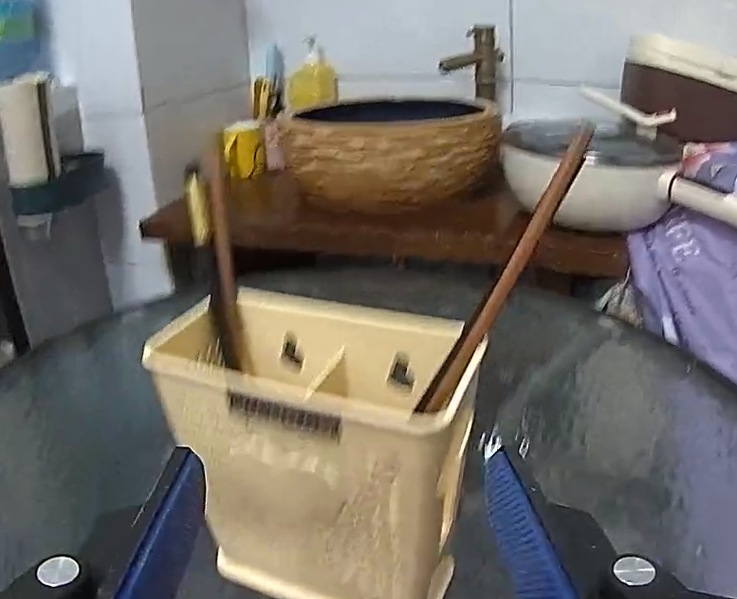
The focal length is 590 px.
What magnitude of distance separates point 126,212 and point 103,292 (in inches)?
7.60

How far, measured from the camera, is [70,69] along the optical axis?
94.0cm

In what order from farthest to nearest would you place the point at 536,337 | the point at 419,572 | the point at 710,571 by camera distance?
the point at 536,337, the point at 710,571, the point at 419,572

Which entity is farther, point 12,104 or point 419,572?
point 12,104

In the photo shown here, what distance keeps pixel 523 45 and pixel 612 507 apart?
3.258 ft

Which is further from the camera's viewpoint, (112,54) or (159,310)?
(112,54)

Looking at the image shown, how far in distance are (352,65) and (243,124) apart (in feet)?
0.883

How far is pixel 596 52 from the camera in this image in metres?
1.045

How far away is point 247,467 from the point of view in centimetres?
25.3

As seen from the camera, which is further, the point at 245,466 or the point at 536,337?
the point at 536,337

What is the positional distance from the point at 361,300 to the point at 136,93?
0.609 m

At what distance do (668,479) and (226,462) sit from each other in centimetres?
30.7

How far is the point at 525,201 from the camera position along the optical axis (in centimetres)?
83.9

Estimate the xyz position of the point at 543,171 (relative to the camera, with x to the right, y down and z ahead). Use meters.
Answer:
(0.241, -0.177, 0.768)

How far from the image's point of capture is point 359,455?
221 mm

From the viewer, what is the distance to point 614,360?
1.680 feet

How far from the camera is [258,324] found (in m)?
0.303

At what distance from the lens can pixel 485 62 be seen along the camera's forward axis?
3.407ft

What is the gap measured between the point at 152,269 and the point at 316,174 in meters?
0.413

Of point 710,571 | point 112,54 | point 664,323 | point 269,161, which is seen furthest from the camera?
point 269,161

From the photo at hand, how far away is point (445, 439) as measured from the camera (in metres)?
0.210

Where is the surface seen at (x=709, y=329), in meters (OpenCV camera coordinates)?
(0.444, 0.038, 0.668)

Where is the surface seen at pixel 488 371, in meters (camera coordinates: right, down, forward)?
(0.107, 0.063, 0.511)
